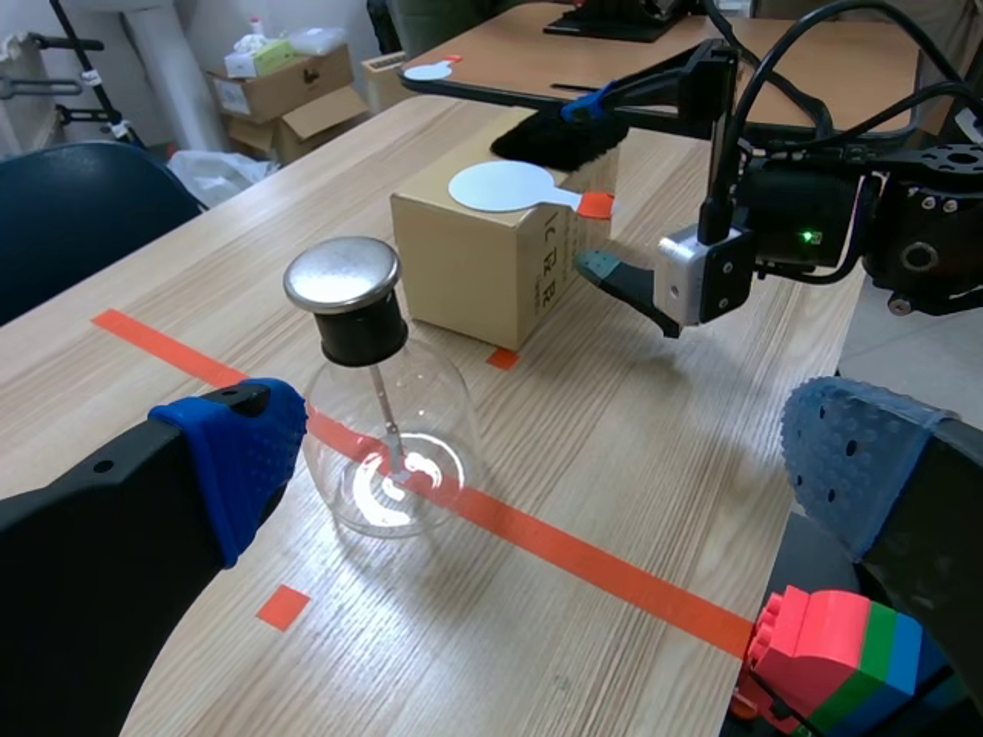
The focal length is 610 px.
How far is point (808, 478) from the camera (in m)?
0.100
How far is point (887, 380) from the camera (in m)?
1.371
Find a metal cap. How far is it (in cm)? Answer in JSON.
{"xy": [341, 275], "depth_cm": 24.6}
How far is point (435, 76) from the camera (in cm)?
82.6
